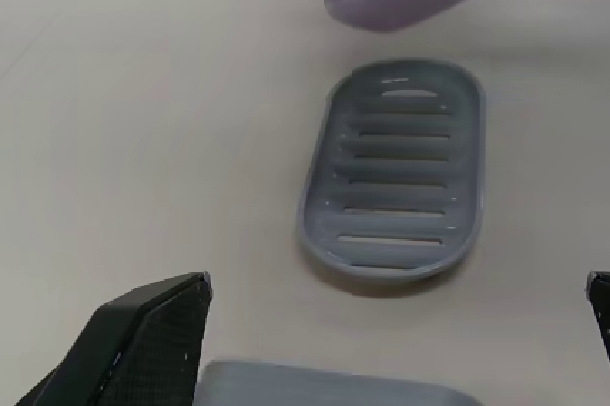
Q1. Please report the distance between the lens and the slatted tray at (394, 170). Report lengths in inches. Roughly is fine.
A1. 7

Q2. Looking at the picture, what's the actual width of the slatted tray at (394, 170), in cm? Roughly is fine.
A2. 6

